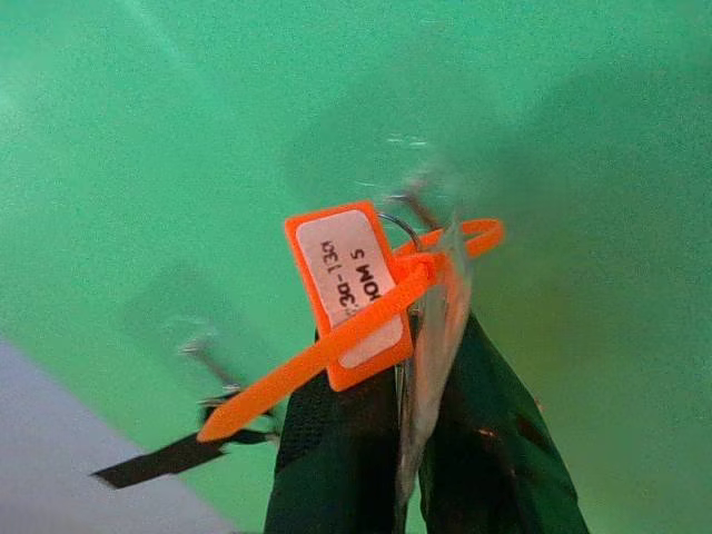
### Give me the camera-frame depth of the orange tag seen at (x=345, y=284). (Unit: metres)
0.077

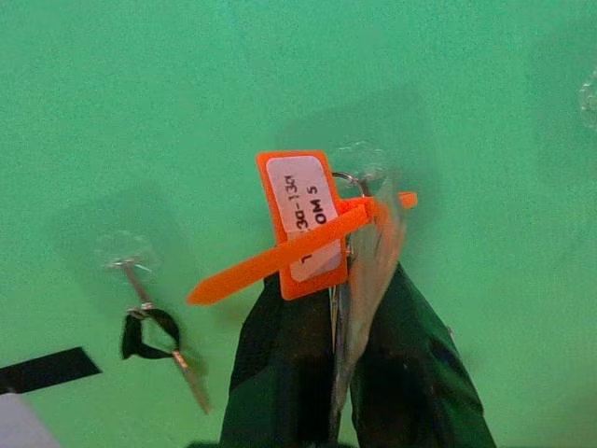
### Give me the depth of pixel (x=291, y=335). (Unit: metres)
0.065

